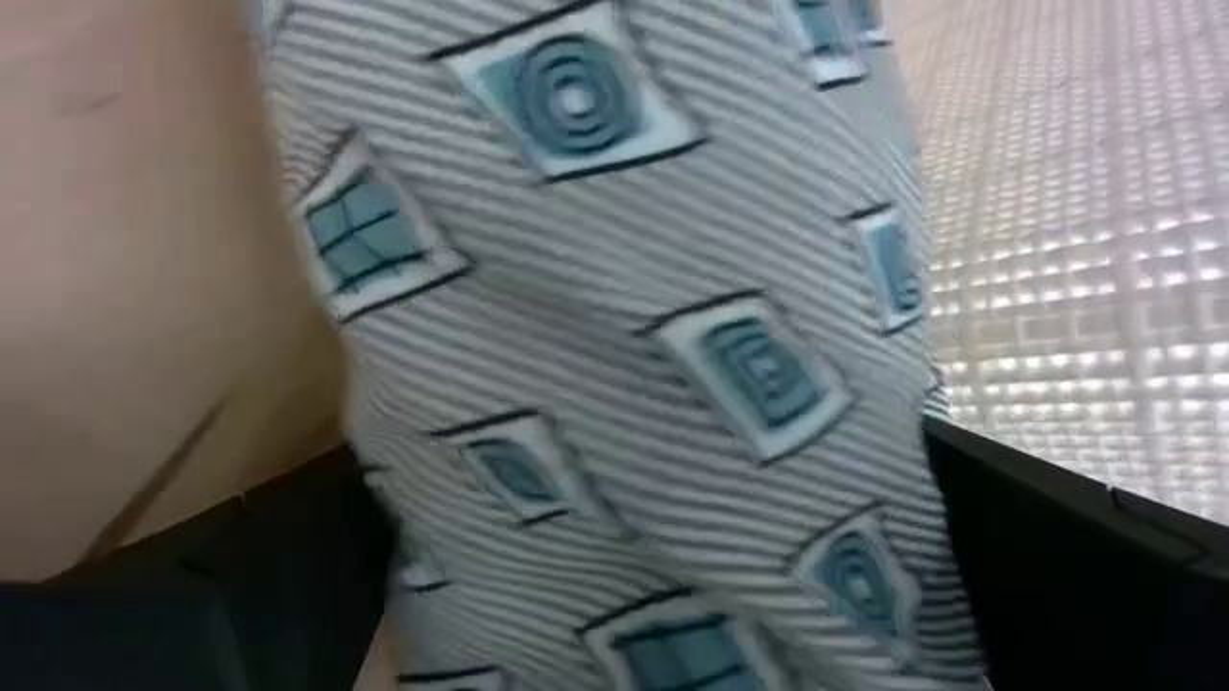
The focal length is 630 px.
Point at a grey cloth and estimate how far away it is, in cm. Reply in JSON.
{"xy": [575, 519], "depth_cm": 6.6}
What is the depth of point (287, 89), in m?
0.06
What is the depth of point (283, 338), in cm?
9.7
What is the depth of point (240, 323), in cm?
9.3
